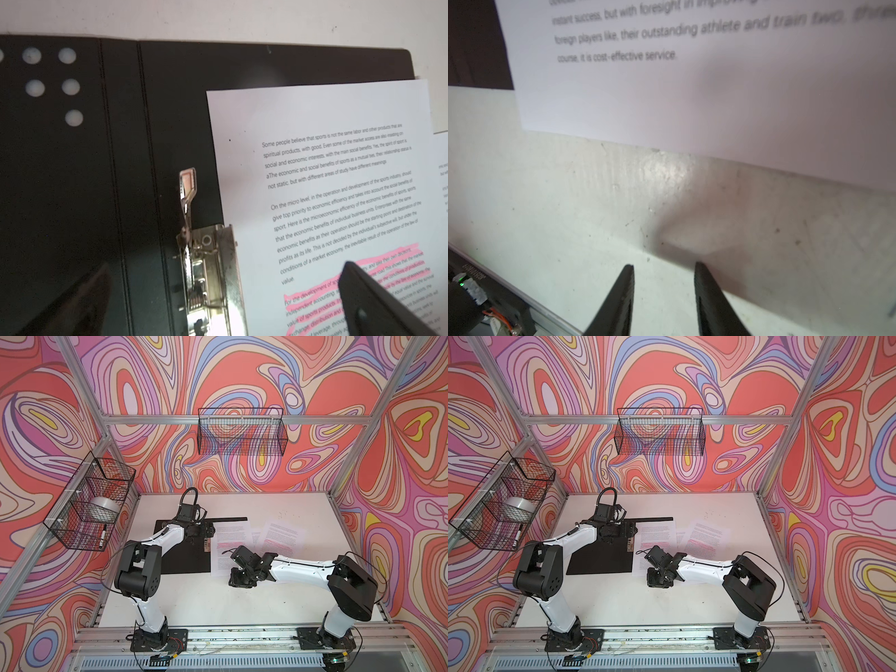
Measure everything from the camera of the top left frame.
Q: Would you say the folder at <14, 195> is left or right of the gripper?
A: Pretty sure it's left.
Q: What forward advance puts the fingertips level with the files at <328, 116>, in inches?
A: Something like 4.1 in.
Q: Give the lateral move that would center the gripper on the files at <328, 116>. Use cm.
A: Best guess: 8.4 cm right.
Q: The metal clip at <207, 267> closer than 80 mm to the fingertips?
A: Yes
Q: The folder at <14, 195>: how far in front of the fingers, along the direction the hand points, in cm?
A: The folder at <14, 195>: 2.6 cm.
